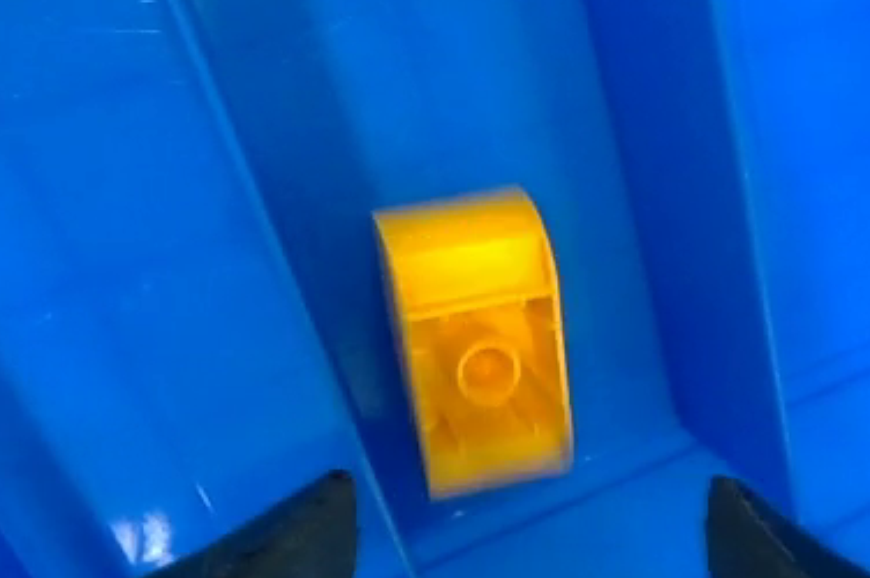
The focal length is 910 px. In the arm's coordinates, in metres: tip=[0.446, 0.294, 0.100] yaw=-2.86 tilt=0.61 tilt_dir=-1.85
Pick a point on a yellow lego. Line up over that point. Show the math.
Yellow lego: at (473, 269)
Spot straight below the gripper: (461, 395)
Offset right in the image ~ 0.004 m
Offset up in the image ~ 0.027 m
Image right, in the arm's axes = (cos(yaw), sin(yaw)) = (cos(-2.86), sin(-2.86)) = (-0.961, -0.278)
Image up, in the arm's axes = (-sin(yaw), cos(yaw)) = (0.278, -0.961)
Move = offset right * image right + offset up * image up = 0.004 * (-0.961, -0.278) + 0.027 * (0.278, -0.961) = (0.004, -0.027) m
Goal = tip + move = (0.446, 0.294) + (0.004, -0.027) = (0.450, 0.267) m
Length of the move = sqrt(0.004**2 + (-0.027)**2) = 0.027 m
Lined up already (within 0.02 m)? 0.027 >= 0.02, so no
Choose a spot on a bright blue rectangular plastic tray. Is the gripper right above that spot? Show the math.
Bright blue rectangular plastic tray: at (857, 109)
Spot straight below the gripper: (461, 395)
Offset right in the image ~ 0.116 m
Offset up in the image ~ 0.052 m
Image right, in the arm's axes = (cos(yaw), sin(yaw)) = (cos(-2.86), sin(-2.86)) = (-0.961, -0.278)
Image up, in the arm's axes = (-sin(yaw), cos(yaw)) = (0.278, -0.961)
Move = offset right * image right + offset up * image up = 0.116 * (-0.961, -0.278) + 0.052 * (0.278, -0.961) = (-0.097, -0.082) m
Goal = tip + move = (0.446, 0.294) + (-0.097, -0.082) = (0.349, 0.212) m
Length of the move = sqrt((-0.097)**2 + (-0.082)**2) = 0.127 m
Lined up (within 0.02 m)? 0.127 >= 0.02, so no
